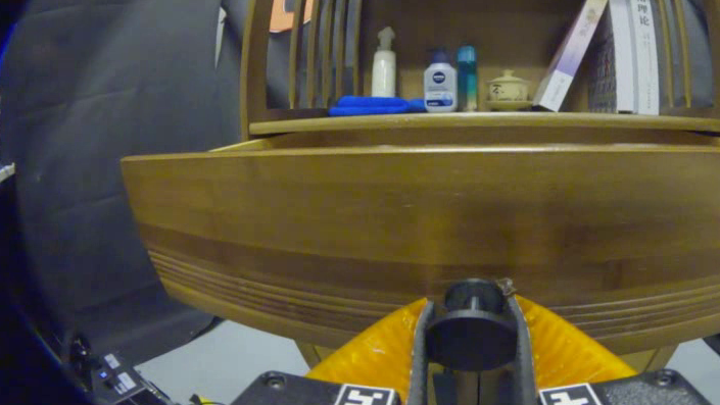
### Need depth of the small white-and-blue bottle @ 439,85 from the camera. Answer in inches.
About 21 inches.

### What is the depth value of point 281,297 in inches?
About 8 inches.

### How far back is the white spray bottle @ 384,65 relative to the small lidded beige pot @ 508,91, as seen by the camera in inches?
About 4 inches.

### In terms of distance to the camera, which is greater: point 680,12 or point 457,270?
Point 680,12.

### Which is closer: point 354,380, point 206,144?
Point 354,380.

